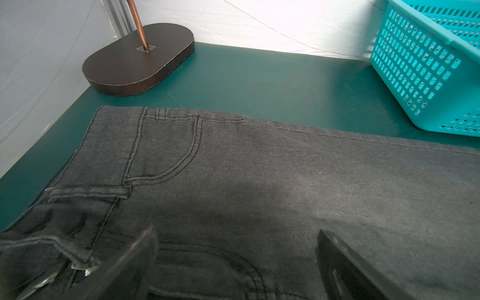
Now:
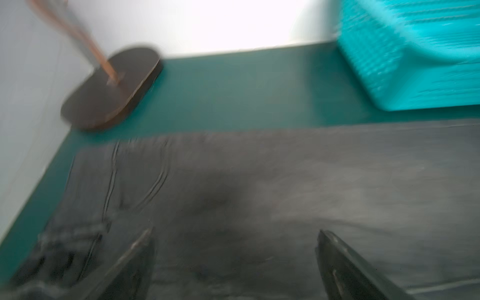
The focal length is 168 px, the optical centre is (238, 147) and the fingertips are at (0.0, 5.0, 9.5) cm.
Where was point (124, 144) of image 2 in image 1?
[153, 110]
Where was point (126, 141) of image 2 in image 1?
[154, 108]
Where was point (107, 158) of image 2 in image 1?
[133, 120]
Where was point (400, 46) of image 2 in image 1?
[462, 59]
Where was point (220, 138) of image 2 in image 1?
[257, 124]
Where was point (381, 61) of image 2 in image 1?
[431, 77]
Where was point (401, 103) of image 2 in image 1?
[442, 123]
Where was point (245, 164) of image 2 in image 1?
[282, 154]
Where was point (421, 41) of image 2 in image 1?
out of view
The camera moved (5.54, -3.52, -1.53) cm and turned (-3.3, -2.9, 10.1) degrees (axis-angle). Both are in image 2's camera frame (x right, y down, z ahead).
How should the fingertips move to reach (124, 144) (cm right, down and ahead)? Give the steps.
Match in image 1: (153, 110)
Lens distortion: small
Corrected for the turn = (153, 110) rotated by (3.3, 2.9, -10.1) degrees = (157, 115)
Disparity in x = 157 - 124 = 33 px
Pixels from centre = 157 - 238 = -81 px
Depth = (focal length * move right - pixels from centre * move ahead) / disparity = (168 * 5.54 - (-81) * (-1.53)) / 33 = (930.72 - 123.93) / 33 = 806.79 / 33 = 24.4 cm
Right of the camera = (x - centre x) * depth / focal length = (124 - 238) * 24.4 / 168 = -16.6 cm
Down from the camera = (y - centre y) * depth / focal length = (144 - 147) * 24.4 / 168 = -0.4 cm
Offset = (right, down, depth) - fingertips = (-16.6, -0.4, 24.4) - (0.0, 5.0, 9.5) = (-16.6, -5.4, 14.9) cm
Would the fingertips close on that exact spot? no
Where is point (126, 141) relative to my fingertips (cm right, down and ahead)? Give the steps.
Match in image 1: (154, 108)
Lens distortion: small
Corrected for the turn = (154, 108) rotated by (3.3, 2.9, -10.1) degrees = (157, 113)
Disparity in x = 157 - 126 = 31 px
Pixels from centre = 157 - 238 = -81 px
Depth = (focal length * move right - pixels from centre * move ahead) / disparity = (168 * 5.54 - (-81) * (-1.53)) / 31 = (930.72 - 123.93) / 31 = 806.79 / 31 = 26.0 cm
Right of the camera = (x - centre x) * depth / focal length = (126 - 238) * 26.0 / 168 = -17.3 cm
Down from the camera = (y - centre y) * depth / focal length = (141 - 147) * 26.0 / 168 = -0.9 cm
Offset = (right, down, depth) - fingertips = (-17.3, -0.9, 26.0) - (0.0, 5.0, 9.5) = (-17.3, -5.9, 16.5) cm
Would the fingertips close on that exact spot? no
